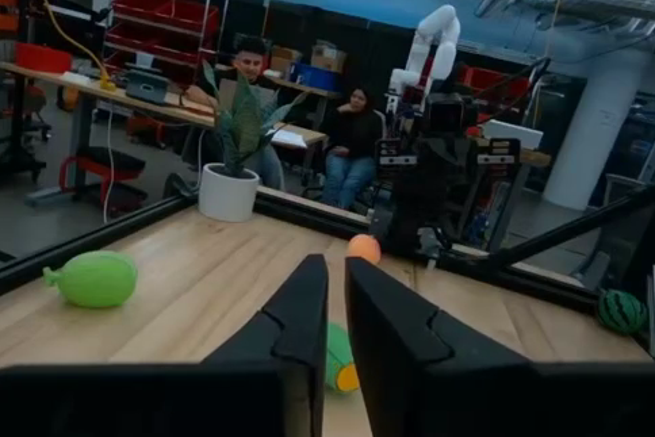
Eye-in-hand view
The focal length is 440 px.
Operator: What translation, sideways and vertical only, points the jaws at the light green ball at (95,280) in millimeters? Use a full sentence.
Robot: Pointing the fingers straight at the light green ball at (95,280) calls for a shift of 200 millimeters to the left and 151 millimeters down.
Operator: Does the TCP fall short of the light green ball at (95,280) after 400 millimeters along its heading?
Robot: No
